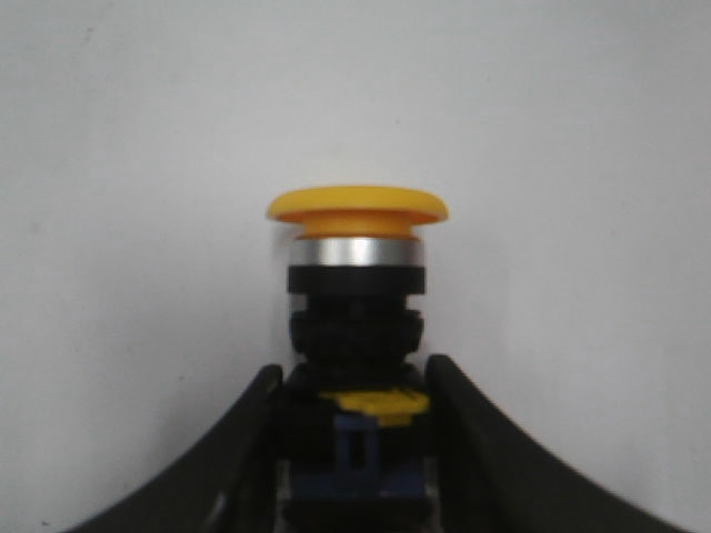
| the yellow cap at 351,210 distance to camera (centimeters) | 10 |
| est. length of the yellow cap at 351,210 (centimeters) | 4 |
